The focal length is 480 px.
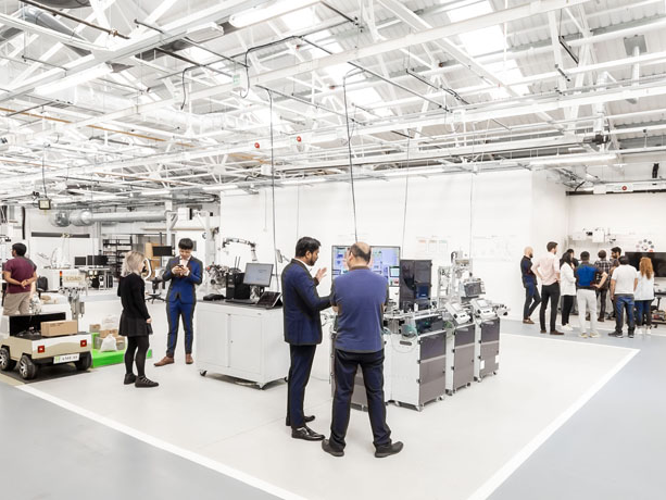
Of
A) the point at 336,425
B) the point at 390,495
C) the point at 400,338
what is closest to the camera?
the point at 390,495

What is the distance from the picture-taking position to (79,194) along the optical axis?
15.2 metres

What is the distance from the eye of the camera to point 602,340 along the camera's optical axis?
7.06 metres

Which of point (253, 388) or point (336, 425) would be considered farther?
point (253, 388)

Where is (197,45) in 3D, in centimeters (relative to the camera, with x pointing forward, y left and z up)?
(403, 114, 171)

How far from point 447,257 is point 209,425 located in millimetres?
7229

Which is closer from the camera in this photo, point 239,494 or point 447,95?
point 239,494

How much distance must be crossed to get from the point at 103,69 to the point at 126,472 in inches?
129

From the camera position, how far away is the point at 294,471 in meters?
2.88

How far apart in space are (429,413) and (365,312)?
143cm

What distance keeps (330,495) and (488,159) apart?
890cm

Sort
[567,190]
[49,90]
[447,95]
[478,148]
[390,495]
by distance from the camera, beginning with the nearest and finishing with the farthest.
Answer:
[390,495] → [49,90] → [447,95] → [478,148] → [567,190]

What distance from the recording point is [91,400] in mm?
4144

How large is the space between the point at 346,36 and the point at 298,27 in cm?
61

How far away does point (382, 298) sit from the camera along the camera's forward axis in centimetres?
314

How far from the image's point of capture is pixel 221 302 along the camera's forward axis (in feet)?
16.0

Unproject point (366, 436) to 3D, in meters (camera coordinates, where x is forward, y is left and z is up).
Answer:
(3.43, -0.24, -1.33)

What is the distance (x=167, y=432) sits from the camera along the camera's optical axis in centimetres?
346

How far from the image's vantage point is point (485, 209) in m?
9.51

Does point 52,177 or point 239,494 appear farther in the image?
point 52,177

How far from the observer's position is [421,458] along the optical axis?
10.1ft

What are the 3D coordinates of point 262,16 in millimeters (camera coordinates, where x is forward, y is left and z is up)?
(3120, 458, 1514)

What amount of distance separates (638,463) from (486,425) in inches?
39.1
